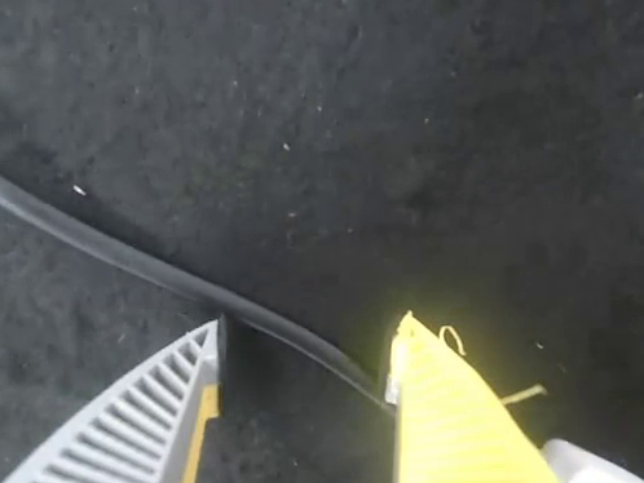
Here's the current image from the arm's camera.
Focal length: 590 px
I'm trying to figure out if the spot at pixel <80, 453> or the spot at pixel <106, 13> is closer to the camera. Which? spot at pixel <80, 453>
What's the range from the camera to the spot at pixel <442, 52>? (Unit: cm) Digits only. 12.1
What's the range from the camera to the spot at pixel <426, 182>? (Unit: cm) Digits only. 12.3
